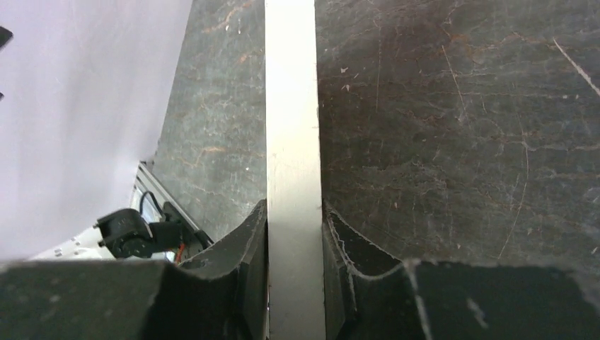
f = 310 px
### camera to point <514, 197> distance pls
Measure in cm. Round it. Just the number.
26

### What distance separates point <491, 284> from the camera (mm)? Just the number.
32

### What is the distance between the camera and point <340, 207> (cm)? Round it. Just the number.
38

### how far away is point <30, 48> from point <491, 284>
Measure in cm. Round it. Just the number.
85

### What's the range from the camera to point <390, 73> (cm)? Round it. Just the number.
35

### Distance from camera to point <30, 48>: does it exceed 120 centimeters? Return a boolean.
false

